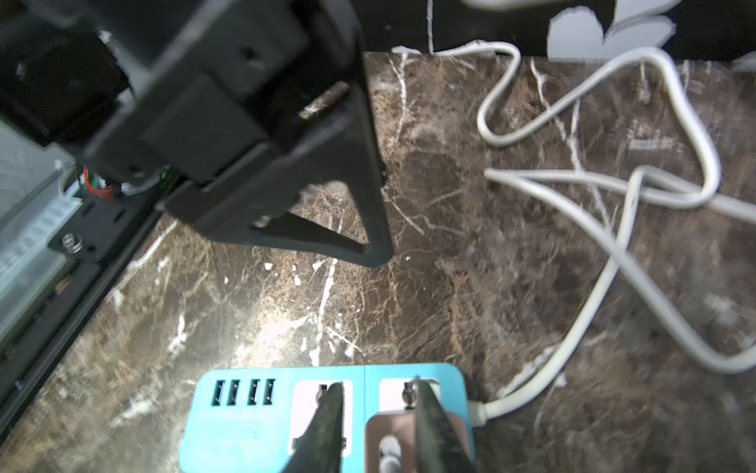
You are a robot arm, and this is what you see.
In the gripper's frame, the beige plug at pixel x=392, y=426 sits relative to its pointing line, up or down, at 1.8 centimetres down.
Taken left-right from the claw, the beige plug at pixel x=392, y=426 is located 0.7 centimetres to the right.
